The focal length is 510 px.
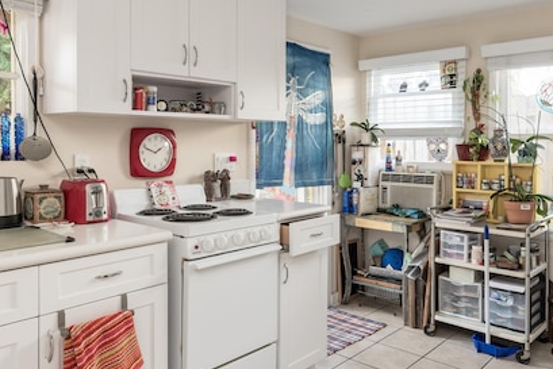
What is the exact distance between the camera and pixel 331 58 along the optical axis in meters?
4.26

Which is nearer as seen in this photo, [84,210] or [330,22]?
[84,210]

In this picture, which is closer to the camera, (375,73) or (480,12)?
(480,12)

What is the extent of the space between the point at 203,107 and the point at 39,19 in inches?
35.9

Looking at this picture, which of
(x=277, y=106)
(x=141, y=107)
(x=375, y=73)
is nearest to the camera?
(x=141, y=107)

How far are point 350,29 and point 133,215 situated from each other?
8.57 feet

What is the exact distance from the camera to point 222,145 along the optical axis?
3.30m

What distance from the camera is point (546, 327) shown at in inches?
135

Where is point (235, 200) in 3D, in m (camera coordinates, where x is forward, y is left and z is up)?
(3.21, 0.25, -0.10)

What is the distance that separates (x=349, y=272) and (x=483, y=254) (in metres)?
1.22

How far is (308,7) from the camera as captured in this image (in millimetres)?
3636

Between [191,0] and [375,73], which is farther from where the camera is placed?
[375,73]

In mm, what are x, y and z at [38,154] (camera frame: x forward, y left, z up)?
(2403, 1103, 137)

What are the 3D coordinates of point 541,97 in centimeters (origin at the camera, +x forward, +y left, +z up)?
(363, -190, 62)

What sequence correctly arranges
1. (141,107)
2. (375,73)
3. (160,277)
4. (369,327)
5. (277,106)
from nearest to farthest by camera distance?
1. (160,277)
2. (141,107)
3. (277,106)
4. (369,327)
5. (375,73)

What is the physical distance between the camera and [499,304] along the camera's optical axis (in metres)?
3.31

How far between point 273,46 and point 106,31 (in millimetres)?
1113

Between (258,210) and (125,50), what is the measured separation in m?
1.06

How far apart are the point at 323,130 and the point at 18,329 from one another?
2.88 meters

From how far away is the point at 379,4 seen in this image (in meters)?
3.57

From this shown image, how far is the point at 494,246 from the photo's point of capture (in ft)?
12.0

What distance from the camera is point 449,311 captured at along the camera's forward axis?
3.60m

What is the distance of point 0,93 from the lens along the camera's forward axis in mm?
2427
